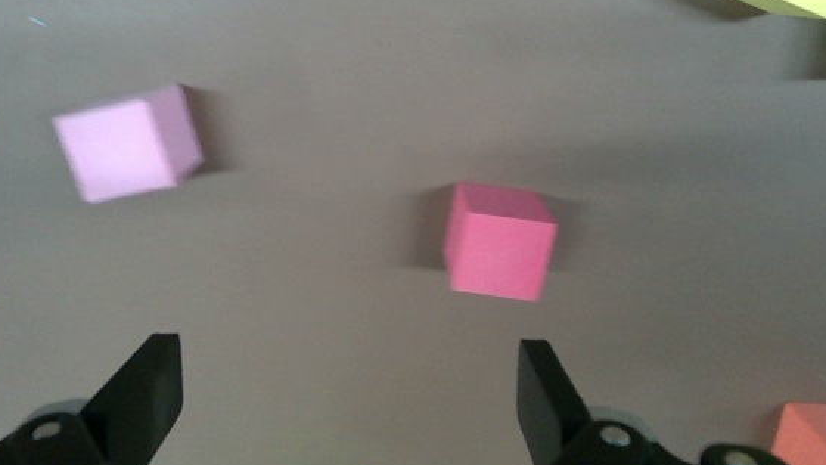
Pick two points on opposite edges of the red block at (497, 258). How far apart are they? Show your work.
Actual size ≈ 7.8 cm
Edges: (492, 296), (507, 189)
Size in the image = √((507 − 492)² + (296 − 189)²) = 108 px
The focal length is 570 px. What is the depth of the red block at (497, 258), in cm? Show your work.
Distance from the camera = focal length × actual size ÷ size in the image = 570 × 7.8 ÷ 108 = 41.2 cm
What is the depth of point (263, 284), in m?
0.464
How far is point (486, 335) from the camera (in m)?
0.474
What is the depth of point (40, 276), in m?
0.466
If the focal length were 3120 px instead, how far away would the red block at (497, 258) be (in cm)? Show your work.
Distance from the camera = focal length × actual size ÷ size in the image = 3120 × 7.8 ÷ 108 = 225.3 cm
